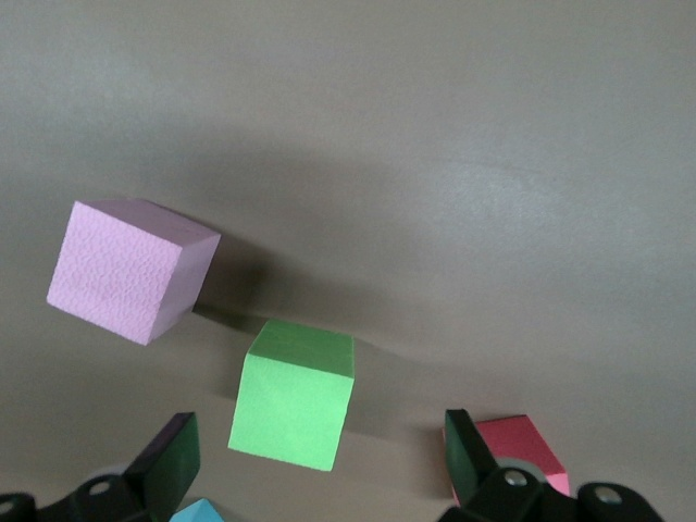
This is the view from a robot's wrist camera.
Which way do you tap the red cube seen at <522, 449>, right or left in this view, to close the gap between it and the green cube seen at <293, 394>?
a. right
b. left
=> b
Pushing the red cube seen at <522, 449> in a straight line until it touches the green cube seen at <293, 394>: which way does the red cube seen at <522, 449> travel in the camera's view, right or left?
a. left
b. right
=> a
